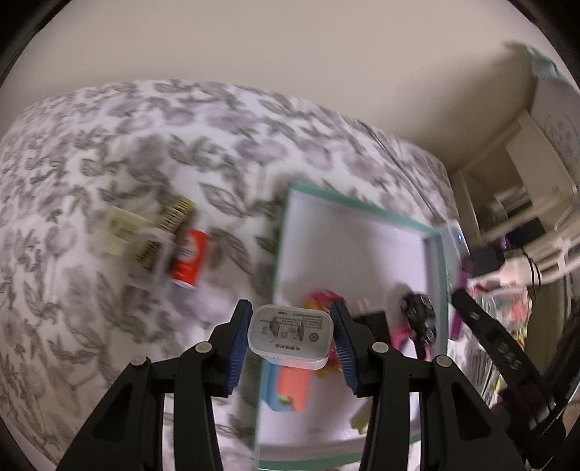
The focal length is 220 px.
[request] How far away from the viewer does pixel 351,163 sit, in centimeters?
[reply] About 30.3 cm from the camera.
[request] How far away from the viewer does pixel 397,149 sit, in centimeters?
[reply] About 35.9 cm from the camera.
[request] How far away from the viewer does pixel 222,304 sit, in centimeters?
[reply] About 19.6 cm from the camera.
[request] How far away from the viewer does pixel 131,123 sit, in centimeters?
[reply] About 23.2 cm from the camera.
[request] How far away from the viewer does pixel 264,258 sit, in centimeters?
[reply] About 22.2 cm from the camera.
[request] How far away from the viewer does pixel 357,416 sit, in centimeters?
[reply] About 18.5 cm from the camera.
